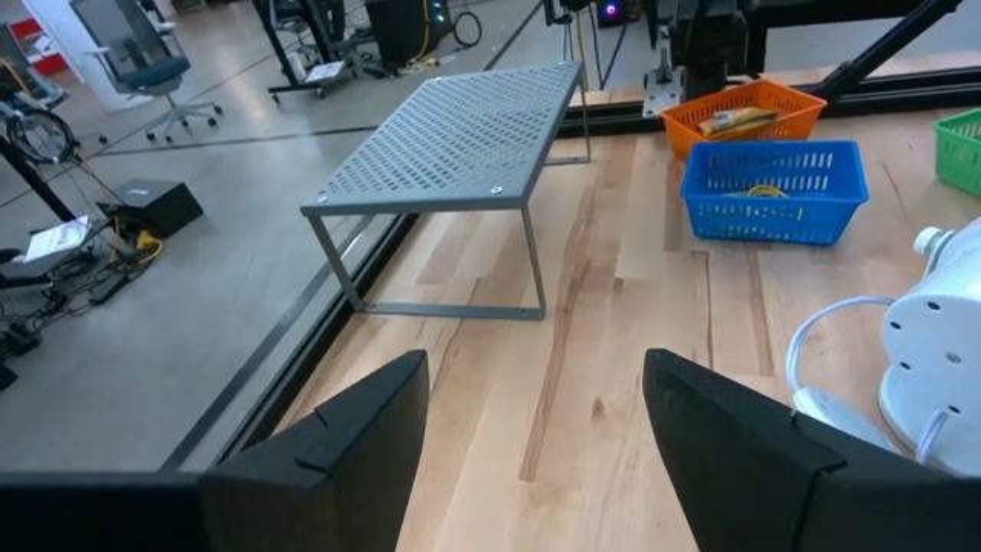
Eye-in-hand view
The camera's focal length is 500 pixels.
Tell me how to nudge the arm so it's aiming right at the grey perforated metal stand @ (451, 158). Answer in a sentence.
You'd go 0.052 meters left and 0.004 meters up.
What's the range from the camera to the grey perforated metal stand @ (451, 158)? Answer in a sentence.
It's 0.466 meters away.
